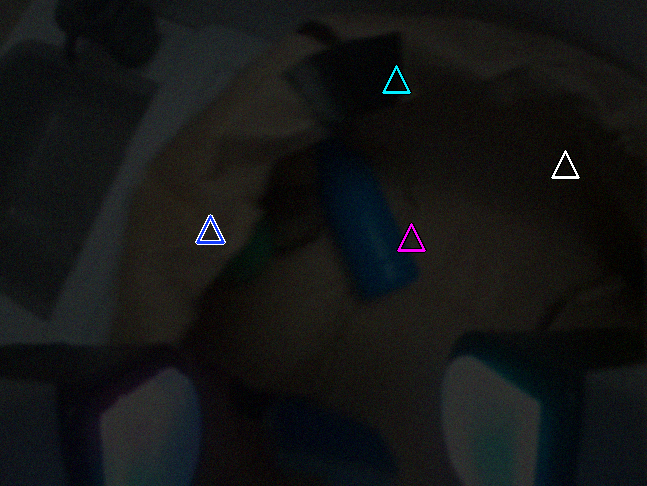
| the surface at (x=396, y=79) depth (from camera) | 107 mm. |
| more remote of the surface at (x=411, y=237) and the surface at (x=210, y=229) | The surface at (x=411, y=237). |
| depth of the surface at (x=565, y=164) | 170 mm. |
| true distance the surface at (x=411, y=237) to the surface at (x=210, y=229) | 132 mm. |
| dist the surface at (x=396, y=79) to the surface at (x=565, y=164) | 128 mm. |
